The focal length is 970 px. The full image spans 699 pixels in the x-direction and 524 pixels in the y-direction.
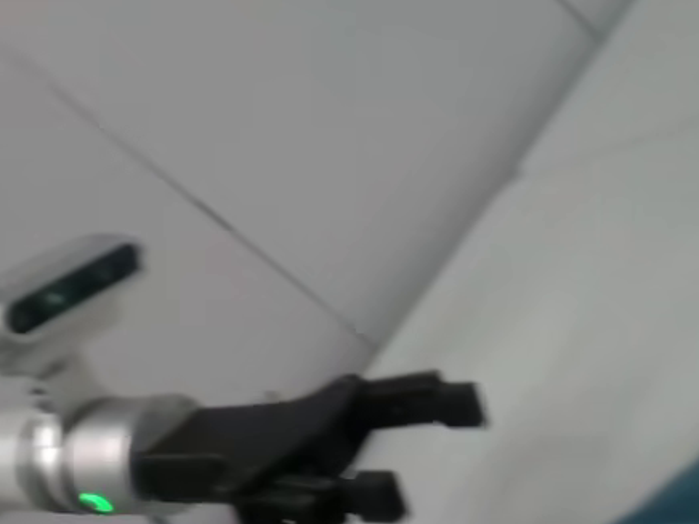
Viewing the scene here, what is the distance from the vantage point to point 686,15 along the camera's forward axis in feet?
2.796

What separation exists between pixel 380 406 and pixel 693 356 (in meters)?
0.184

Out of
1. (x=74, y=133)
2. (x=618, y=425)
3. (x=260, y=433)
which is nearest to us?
(x=260, y=433)

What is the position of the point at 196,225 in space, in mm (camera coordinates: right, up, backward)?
(-143, 34, -911)

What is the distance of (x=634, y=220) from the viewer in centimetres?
66.4

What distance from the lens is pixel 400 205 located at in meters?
0.969

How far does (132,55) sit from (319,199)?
0.215 m

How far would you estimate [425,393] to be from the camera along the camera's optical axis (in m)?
0.405

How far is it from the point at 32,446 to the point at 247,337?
0.469m

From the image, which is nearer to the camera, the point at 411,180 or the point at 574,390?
the point at 574,390

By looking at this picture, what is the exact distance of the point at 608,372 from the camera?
55.4 cm

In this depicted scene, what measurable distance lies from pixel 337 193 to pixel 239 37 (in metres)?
0.170

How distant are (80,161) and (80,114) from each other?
41mm

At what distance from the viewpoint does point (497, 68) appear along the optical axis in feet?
3.259

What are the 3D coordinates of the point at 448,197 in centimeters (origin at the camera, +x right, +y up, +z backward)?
(10.0, 6.5, -98.3)

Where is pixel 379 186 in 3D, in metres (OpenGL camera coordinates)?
(0.029, 0.074, -0.963)

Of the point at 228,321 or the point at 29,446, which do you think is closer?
the point at 29,446

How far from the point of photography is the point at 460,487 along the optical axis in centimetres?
60.6

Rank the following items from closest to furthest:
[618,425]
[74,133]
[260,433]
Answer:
[260,433], [618,425], [74,133]

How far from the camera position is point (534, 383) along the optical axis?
61.9cm

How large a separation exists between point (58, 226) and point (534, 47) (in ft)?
1.647

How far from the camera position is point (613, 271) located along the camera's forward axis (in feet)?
2.094

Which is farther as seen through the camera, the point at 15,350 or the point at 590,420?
the point at 590,420
